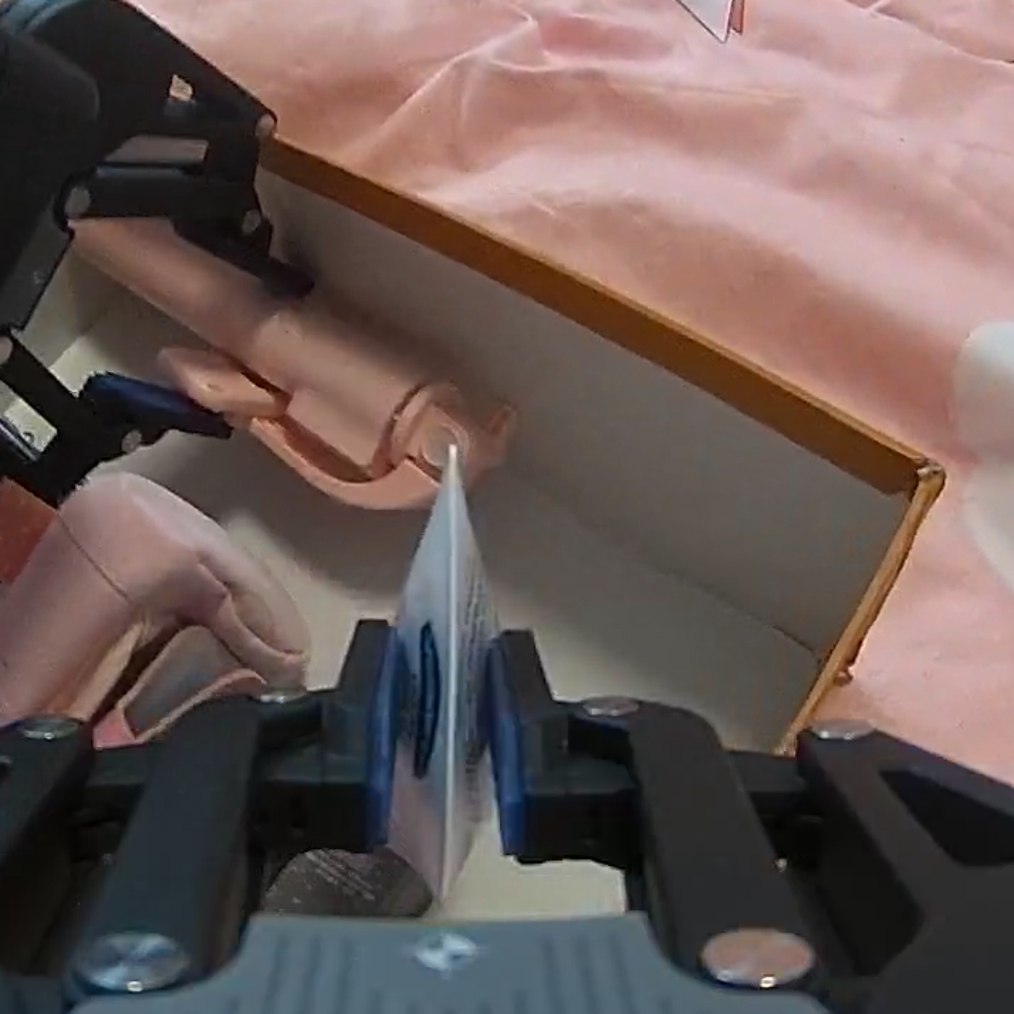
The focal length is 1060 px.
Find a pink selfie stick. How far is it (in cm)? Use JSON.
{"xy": [367, 422], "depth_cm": 29.0}
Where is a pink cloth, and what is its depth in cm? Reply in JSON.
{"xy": [919, 37], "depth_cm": 45.3}
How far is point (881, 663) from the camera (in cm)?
28.4
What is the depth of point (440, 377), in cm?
29.9
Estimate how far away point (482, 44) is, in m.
0.424
